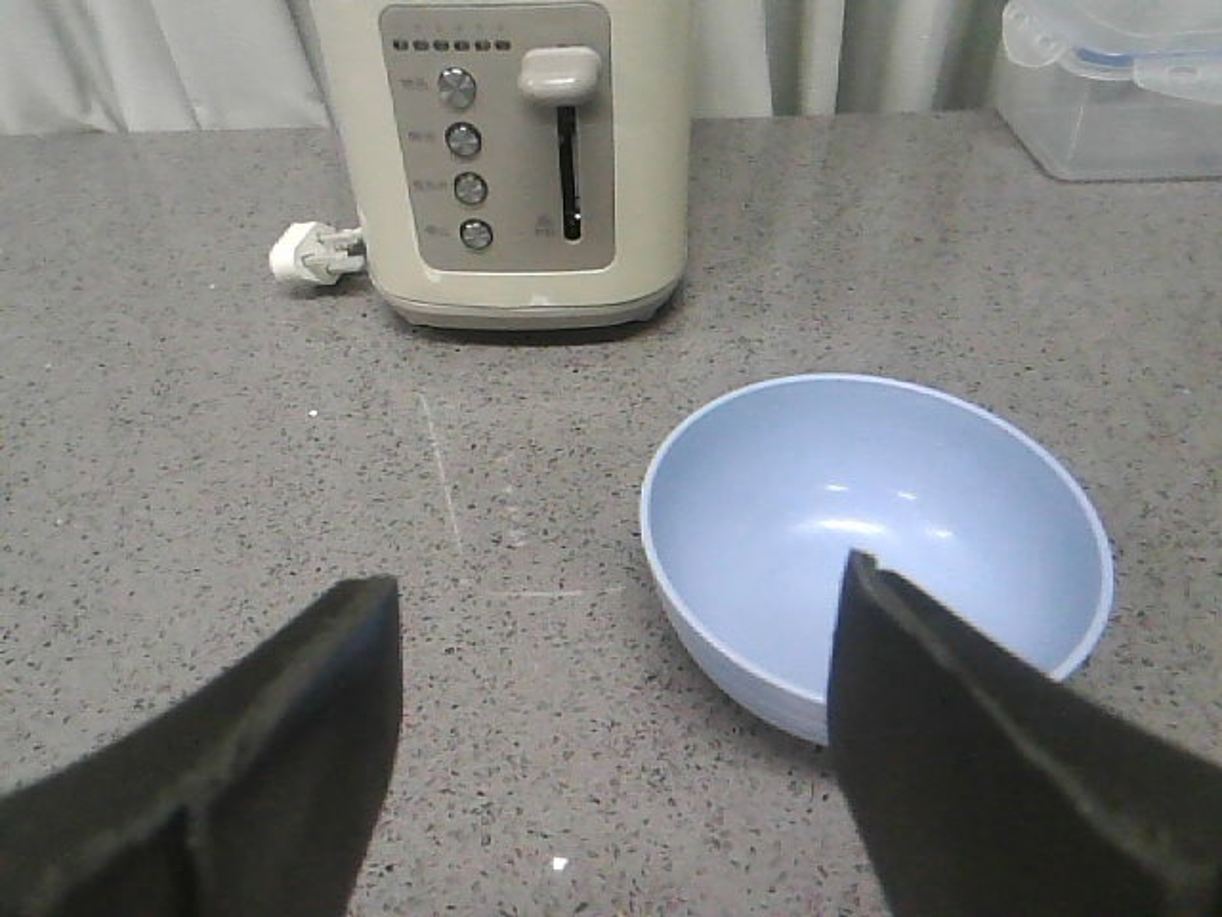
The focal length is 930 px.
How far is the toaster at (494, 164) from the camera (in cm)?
37.7
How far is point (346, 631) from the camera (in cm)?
9.4
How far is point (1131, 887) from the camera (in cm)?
6.3
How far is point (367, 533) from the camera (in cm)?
34.9
